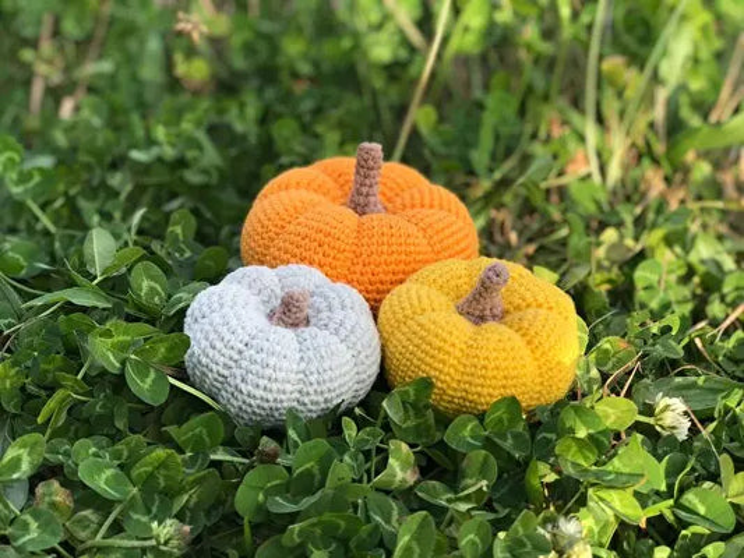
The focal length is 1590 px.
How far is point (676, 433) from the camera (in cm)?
63.1
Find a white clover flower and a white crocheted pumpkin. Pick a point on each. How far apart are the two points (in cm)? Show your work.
White clover flower: at (670, 416), depth ≈ 63.2 cm
White crocheted pumpkin: at (281, 343), depth ≈ 61.2 cm
Offset in the image plane ≈ 15.7 cm
Depth offset = 63.2 - 61.2 = 2.0 cm
Total distance = √(offset in the image plane² + depth offset²) = √(15.7² + 2.0²) = 15.8 cm
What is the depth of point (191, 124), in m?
0.858
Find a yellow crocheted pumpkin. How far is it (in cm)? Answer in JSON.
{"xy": [480, 335], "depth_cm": 61.9}
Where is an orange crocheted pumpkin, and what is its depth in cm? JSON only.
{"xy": [358, 222], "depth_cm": 67.2}
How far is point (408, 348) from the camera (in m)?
0.627
